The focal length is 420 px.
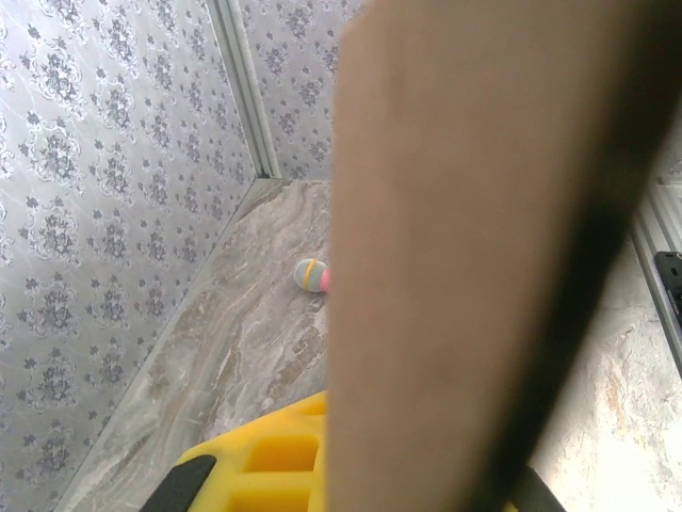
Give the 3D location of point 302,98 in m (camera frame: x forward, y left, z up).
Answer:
(0.838, 0.089, 0.317)

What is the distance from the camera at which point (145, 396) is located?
1.875 feet

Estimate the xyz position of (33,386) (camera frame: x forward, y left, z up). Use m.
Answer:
(0.456, 0.345, -0.143)

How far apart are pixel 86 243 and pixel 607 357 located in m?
0.681

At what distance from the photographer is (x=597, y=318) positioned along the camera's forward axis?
1.926 ft

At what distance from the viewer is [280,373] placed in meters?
0.577

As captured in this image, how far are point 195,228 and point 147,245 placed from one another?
0.126 metres

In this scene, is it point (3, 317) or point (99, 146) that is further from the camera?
point (99, 146)

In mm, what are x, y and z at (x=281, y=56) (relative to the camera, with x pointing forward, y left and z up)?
(783, 121, 377)

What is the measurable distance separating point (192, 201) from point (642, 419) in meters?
0.717

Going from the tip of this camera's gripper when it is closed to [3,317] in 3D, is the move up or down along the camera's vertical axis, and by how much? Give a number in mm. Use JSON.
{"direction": "down", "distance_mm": 26}

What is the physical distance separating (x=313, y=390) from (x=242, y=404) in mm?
96

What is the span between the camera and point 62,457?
0.501 metres

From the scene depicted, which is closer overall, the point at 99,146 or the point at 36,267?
the point at 36,267

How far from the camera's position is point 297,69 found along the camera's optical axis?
31.37 inches

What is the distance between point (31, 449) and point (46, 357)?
101 mm

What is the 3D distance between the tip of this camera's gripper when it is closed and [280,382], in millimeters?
502

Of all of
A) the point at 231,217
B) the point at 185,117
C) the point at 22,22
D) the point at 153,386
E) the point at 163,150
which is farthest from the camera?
the point at 231,217

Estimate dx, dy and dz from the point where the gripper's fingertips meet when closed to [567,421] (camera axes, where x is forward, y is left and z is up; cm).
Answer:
(39.9, -26.1, -16.1)

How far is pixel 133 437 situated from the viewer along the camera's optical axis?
53.1cm

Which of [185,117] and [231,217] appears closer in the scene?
[185,117]

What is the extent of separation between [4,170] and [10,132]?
3.8 cm

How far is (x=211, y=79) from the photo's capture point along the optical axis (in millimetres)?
748

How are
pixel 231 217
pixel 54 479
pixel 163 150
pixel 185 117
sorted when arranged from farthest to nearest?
1. pixel 231 217
2. pixel 185 117
3. pixel 163 150
4. pixel 54 479

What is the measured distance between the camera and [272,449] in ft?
0.231

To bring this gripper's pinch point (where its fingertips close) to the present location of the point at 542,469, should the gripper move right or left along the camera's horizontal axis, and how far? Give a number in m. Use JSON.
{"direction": "right", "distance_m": 0.216}

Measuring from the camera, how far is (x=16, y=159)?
420mm
